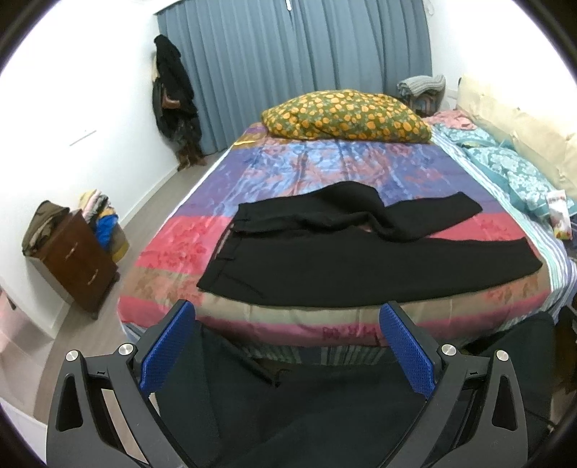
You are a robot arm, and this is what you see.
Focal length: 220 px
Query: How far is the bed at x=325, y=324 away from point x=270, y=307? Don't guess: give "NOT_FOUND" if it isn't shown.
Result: Around 108 millimetres, point to point.
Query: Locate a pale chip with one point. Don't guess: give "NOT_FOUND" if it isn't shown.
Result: NOT_FOUND
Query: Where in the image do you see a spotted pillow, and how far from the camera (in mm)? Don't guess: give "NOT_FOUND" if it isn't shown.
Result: x=346, y=115, 1045 millimetres
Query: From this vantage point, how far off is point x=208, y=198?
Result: Close to 809 millimetres.
